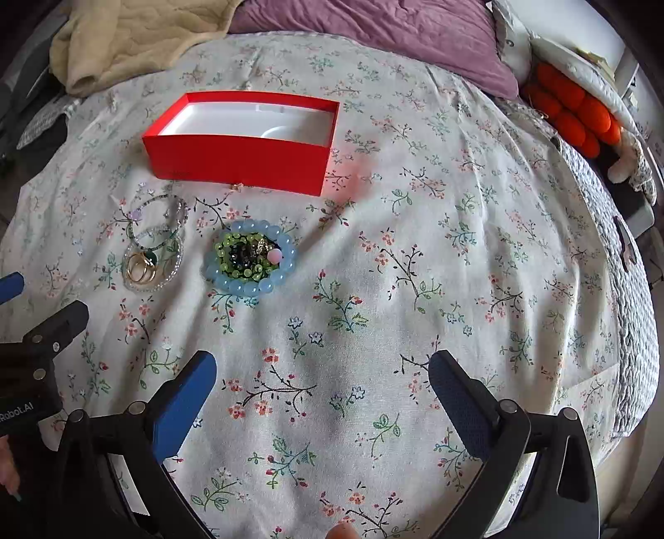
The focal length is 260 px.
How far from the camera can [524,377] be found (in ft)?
0.534

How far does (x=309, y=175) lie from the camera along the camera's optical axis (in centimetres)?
20.6

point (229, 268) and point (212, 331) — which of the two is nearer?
point (212, 331)

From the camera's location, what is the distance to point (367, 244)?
0.670 feet

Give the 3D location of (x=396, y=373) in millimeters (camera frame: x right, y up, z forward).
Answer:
(50, -65, 164)

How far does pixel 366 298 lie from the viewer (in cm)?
18.8

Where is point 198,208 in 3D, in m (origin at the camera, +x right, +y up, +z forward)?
(-0.114, 0.065, 0.204)

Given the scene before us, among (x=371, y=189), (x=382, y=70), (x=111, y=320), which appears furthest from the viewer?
(x=382, y=70)

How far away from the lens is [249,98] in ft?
0.710

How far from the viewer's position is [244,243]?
0.191 meters

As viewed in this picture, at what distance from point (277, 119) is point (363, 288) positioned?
7.55 inches

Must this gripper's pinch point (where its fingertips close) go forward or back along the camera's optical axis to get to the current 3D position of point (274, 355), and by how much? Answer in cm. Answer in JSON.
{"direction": "forward", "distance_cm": 3.5}

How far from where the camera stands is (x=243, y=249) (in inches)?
7.35

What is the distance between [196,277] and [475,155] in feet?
1.238

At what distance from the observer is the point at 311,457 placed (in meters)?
0.136

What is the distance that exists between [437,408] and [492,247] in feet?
0.570

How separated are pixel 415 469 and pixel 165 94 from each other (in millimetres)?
591

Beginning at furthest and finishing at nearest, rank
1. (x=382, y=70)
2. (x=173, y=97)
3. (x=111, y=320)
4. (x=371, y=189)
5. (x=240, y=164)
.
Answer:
(x=382, y=70) > (x=173, y=97) > (x=371, y=189) > (x=240, y=164) > (x=111, y=320)

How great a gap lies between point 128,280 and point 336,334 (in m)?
0.178

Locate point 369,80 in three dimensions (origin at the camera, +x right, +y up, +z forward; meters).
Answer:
(0.074, 0.331, 0.322)

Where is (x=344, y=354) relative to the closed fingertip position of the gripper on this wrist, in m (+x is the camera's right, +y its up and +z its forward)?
(0.012, -0.014, 0.037)

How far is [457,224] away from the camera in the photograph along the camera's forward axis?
0.231 m

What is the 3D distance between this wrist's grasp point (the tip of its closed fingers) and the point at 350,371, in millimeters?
43

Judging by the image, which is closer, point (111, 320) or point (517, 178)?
point (111, 320)

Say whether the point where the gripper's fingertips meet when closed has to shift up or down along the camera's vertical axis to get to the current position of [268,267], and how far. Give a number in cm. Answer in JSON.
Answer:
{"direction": "up", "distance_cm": 4.6}

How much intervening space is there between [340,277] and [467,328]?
113mm

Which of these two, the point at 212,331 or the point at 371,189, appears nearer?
the point at 212,331
